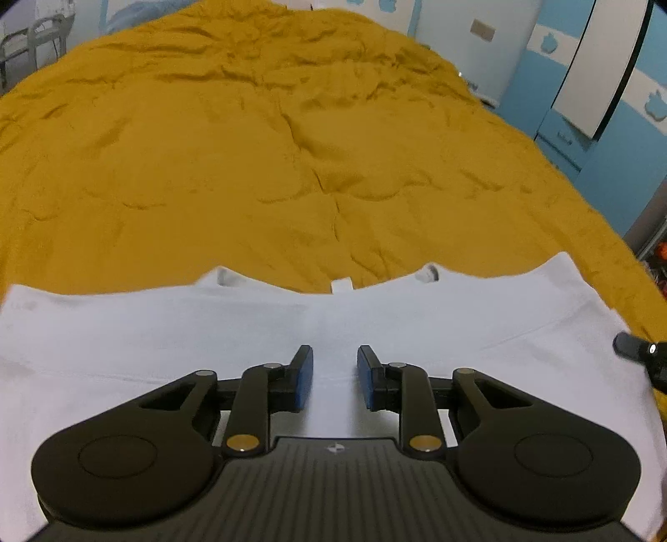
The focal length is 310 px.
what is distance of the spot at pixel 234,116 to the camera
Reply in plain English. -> It's about 386mm away.
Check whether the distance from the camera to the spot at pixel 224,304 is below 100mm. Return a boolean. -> False
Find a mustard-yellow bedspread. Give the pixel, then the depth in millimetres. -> 292,146, 341mm
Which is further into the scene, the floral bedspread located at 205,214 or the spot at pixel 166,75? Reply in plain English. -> I don't see any floral bedspread in this image.
